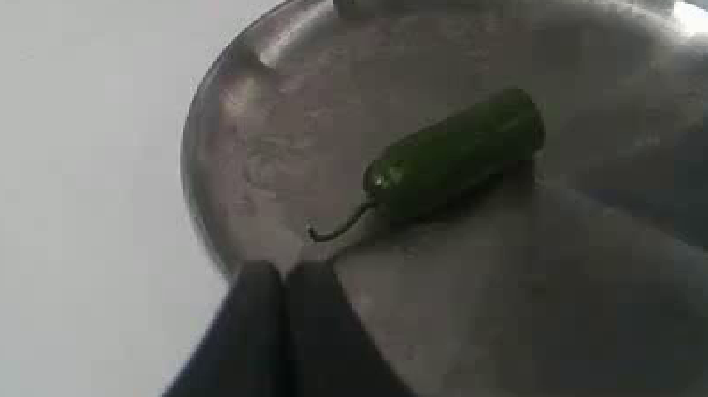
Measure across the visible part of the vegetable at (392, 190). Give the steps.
Actual span ≈ 9.9 cm
Edges: (308, 233), (542, 116)
Apparent span = sqrt((542 - 308)^2 + (233 - 116)^2) = 262 px
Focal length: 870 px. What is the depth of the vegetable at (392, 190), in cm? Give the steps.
Distance = focal length * actual span / apparent span = 870 * 9.9 / 262 = 32.9 cm
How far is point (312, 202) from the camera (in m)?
0.32
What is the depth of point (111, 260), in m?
0.30
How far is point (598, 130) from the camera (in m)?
0.35
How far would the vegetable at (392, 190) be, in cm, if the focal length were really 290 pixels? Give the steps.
Distance = focal length * actual span / apparent span = 290 * 9.9 / 262 = 11.0 cm
